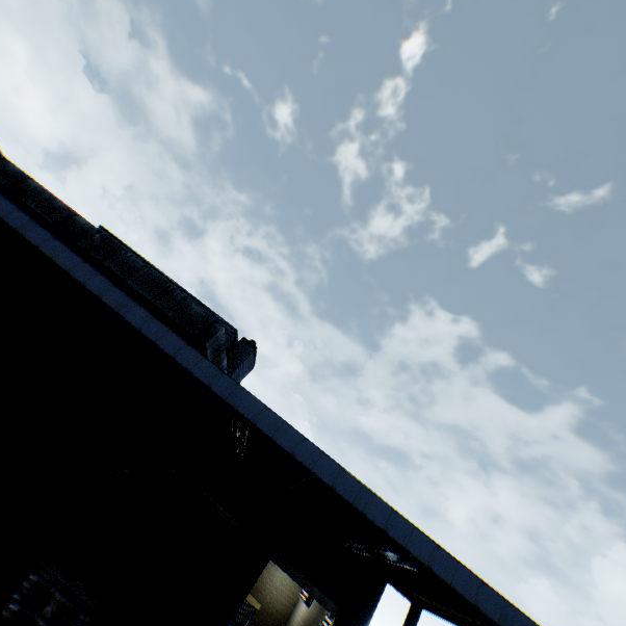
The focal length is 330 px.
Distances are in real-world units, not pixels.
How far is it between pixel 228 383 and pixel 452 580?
5089 millimetres

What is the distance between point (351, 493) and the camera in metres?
5.76

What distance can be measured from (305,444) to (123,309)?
443 centimetres

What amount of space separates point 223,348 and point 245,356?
3732 mm

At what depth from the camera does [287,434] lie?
605 centimetres

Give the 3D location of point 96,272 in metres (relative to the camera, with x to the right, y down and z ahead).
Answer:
(-4.47, -0.81, 6.96)

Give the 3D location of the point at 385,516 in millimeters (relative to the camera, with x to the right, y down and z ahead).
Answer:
(1253, 3535, 5668)

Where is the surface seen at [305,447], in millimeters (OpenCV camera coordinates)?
(-142, 2459, 5993)

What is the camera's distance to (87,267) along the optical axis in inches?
275

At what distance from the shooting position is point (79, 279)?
682 centimetres

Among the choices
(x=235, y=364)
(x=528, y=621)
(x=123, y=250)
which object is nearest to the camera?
(x=528, y=621)

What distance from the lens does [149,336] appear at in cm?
649

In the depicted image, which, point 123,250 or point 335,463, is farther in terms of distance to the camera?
point 123,250

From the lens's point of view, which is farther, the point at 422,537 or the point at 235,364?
the point at 235,364

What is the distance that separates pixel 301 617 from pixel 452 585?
11.3 m

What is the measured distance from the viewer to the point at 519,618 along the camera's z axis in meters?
5.28

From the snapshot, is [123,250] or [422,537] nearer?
[422,537]

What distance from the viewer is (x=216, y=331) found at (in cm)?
826

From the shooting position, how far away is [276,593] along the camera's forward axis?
14.8 metres

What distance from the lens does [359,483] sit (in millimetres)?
5866

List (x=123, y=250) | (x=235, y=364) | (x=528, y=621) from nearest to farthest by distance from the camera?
(x=528, y=621) → (x=123, y=250) → (x=235, y=364)

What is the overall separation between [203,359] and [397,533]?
467 cm

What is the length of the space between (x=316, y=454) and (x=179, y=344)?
336 centimetres
